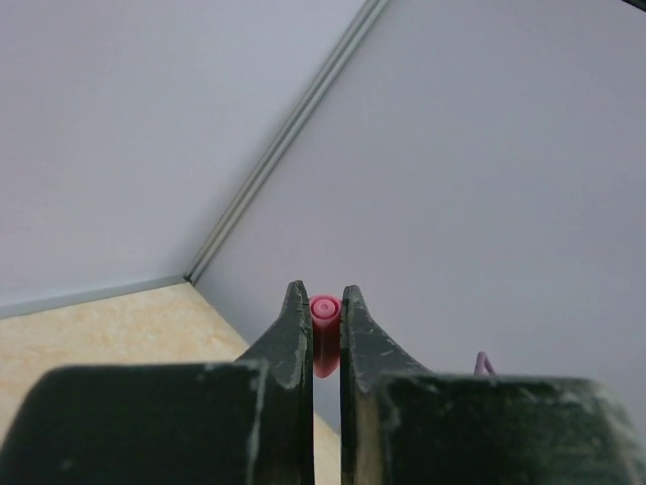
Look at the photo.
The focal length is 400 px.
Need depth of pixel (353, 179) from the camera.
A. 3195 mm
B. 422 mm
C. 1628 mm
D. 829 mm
D
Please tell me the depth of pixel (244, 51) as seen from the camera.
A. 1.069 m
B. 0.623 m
B
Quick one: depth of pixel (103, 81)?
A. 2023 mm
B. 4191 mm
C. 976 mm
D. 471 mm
D
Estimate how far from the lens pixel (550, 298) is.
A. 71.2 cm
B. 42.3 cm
A
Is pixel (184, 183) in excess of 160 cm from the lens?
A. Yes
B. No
B
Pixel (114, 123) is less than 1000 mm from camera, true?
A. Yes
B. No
A
